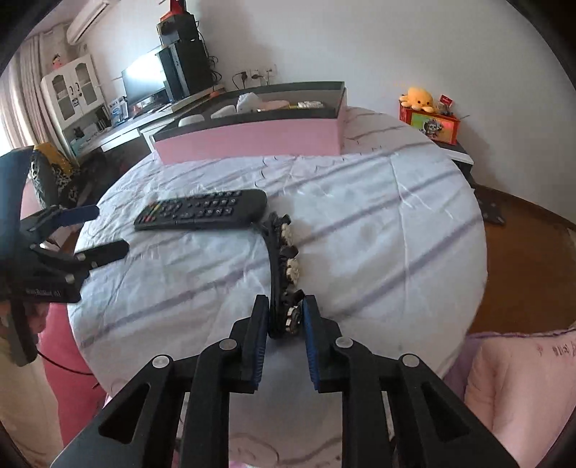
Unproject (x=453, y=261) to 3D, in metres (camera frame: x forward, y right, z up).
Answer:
(0.120, 0.117, -0.010)

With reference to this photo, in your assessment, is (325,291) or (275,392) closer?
(275,392)

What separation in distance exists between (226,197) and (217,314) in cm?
10.5

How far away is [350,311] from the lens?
0.373ft

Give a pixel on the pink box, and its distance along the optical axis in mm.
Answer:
[248,138], 246 mm

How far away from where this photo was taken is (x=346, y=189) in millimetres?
185

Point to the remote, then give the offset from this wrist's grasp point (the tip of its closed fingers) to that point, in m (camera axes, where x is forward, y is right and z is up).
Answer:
[202,214], offset (0.048, -0.070, 0.064)

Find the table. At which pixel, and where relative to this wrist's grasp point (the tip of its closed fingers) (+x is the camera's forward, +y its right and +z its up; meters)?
[378, 223], offset (0.023, 0.069, 0.053)

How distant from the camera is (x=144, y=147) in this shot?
5.684ft

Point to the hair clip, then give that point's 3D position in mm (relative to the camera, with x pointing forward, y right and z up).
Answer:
[284,266], at (132, 0, -12)

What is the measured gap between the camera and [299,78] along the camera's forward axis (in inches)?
40.34

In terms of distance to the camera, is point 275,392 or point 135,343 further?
point 135,343

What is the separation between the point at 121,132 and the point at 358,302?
1.55 meters

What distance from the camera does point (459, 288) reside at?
107 mm

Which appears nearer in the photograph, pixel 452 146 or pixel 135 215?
pixel 135 215

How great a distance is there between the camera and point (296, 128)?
8.69 inches

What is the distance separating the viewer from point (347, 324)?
10.9cm

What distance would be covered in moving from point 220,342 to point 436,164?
268 mm

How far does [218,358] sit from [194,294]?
8.1cm

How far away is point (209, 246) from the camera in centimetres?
16.6

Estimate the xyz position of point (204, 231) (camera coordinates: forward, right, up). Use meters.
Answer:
(0.179, -0.067, 0.013)
